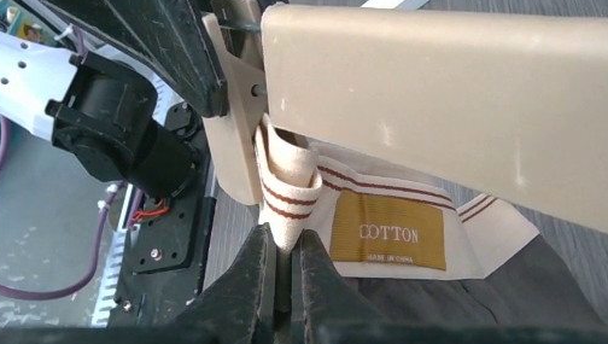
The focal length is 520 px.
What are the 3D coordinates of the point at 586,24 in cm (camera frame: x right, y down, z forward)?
(3.7, -1.9, 6.9)

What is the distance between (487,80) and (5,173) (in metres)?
0.809

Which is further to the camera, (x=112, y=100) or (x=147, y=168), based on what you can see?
(x=147, y=168)

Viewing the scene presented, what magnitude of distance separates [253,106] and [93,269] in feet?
1.418

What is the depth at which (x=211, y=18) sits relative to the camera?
0.126 m

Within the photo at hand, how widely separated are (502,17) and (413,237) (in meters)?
0.101

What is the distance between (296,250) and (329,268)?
0.014 meters

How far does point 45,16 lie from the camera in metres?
0.738

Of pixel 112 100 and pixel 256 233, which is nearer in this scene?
pixel 256 233

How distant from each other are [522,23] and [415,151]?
0.029 m

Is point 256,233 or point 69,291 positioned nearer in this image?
point 256,233

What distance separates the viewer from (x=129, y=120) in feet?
1.398

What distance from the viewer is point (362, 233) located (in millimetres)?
160

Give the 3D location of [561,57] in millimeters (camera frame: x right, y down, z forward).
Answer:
(34, -15, 69)

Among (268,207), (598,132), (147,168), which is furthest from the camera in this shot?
(147,168)

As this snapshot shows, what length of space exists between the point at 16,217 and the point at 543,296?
0.636 m

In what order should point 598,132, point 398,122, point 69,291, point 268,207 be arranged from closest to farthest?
point 598,132, point 398,122, point 268,207, point 69,291

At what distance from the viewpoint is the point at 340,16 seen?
10.0cm

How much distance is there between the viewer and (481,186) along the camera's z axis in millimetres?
87

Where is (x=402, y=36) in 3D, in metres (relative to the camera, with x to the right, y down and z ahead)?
(0.017, -0.023, 0.088)

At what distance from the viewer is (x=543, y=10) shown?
40.6cm

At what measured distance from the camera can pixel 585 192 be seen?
0.073m

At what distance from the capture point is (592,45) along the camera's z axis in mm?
66
